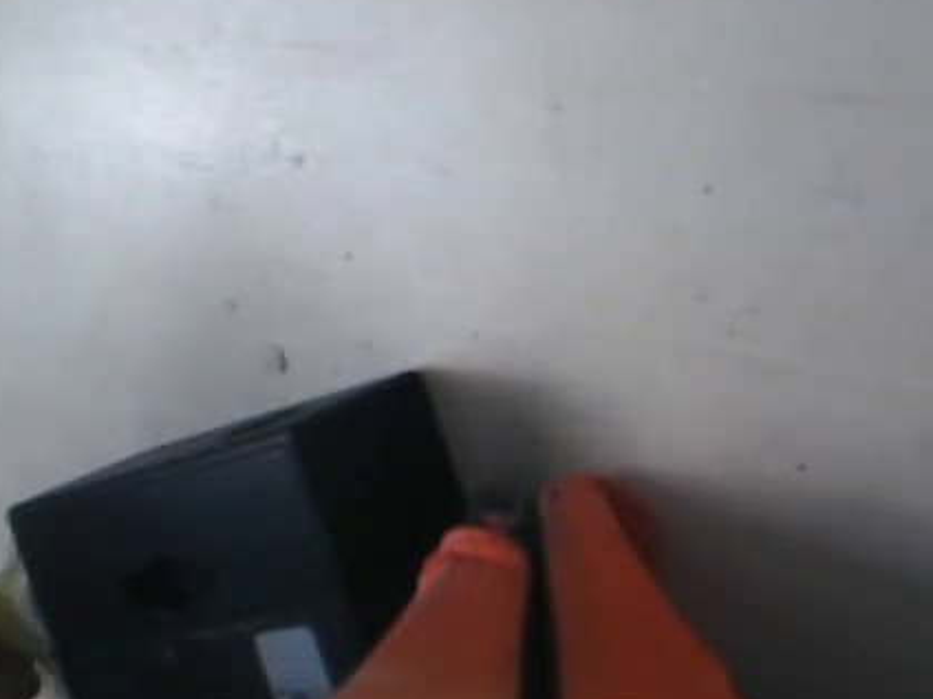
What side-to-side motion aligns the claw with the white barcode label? Left: 1.0 in
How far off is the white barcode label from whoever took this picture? 4.4 in
